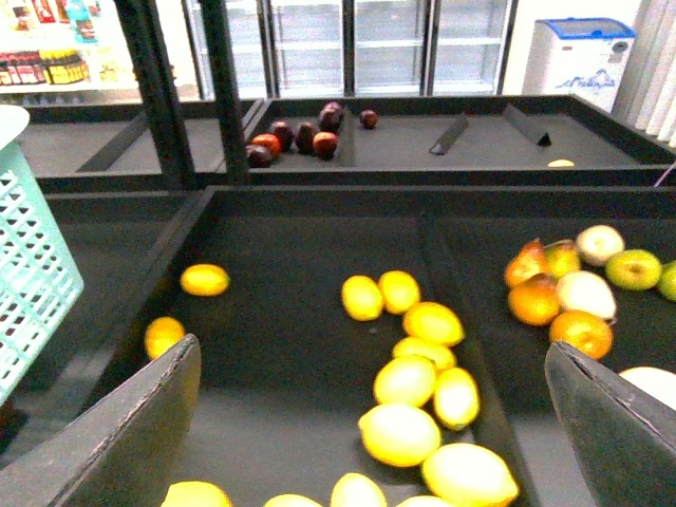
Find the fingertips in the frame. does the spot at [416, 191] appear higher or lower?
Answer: higher
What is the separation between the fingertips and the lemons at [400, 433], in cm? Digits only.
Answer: 40.5
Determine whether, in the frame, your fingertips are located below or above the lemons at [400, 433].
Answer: above
